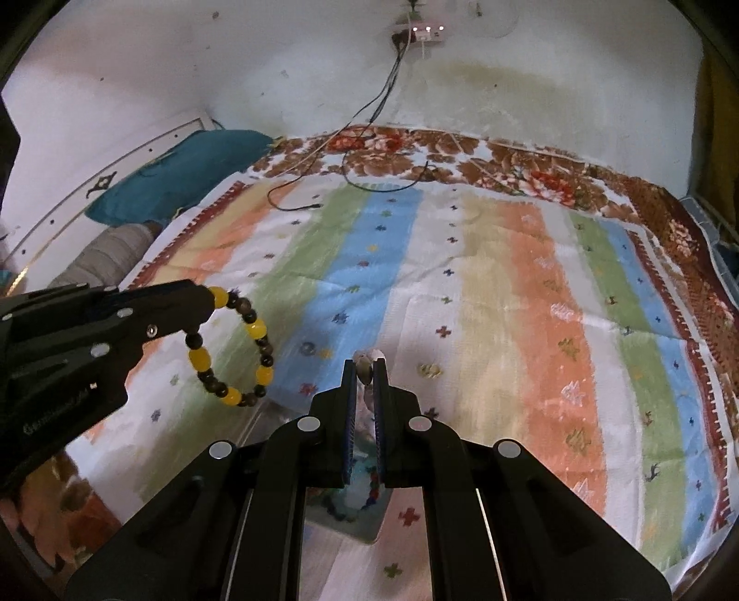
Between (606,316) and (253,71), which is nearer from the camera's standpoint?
(606,316)

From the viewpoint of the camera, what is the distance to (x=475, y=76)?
64.0cm

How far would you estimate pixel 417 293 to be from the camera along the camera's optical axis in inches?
16.10

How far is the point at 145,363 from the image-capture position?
13.07 inches

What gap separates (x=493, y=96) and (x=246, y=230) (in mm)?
842

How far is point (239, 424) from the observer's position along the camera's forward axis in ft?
0.918

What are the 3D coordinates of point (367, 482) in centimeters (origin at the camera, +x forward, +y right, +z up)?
(23.3, -0.2, -17.2)

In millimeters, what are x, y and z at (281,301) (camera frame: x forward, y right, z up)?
(417, -133, 1)

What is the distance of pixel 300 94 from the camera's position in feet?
2.730

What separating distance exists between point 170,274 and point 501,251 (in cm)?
65.8

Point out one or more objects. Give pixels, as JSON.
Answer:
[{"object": "pale stone bead bracelet", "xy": [367, 365]}, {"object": "multicoloured bead bracelet", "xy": [370, 490]}]

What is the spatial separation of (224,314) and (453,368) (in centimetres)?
33.9

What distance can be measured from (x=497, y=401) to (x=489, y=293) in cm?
17.2

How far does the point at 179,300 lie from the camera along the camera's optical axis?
10.2 cm

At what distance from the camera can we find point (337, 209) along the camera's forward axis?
60.6 centimetres

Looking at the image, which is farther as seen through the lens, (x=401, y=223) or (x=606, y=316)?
(x=401, y=223)

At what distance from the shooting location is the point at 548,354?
319mm

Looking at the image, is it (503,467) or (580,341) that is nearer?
(503,467)
